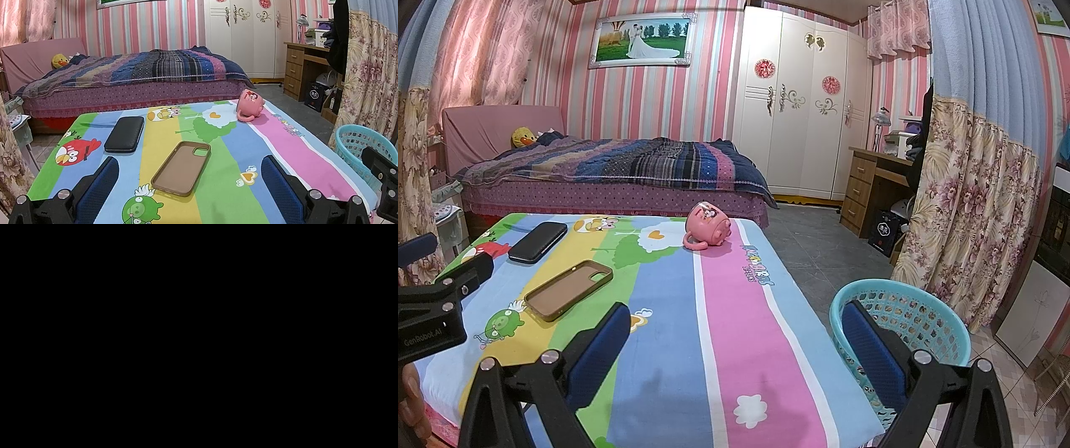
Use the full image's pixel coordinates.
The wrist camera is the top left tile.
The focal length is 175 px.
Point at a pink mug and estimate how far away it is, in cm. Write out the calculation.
Pixel: (250, 104)
Edge pixels: (241, 122), (256, 93)
Apparent size = sqrt((256 - 241)^2 + (122 - 93)^2) = 33 px
Real size: about 9.5 cm
Depth = focal length * real size / apparent size = 175 * 9.5 / 33 = 50.4 cm
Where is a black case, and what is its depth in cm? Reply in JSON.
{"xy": [124, 134], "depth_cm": 41.7}
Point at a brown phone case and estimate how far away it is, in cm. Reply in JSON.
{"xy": [182, 168], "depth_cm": 32.3}
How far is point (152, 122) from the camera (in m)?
0.50
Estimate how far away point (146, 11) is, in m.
2.68
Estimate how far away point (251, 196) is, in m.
0.25
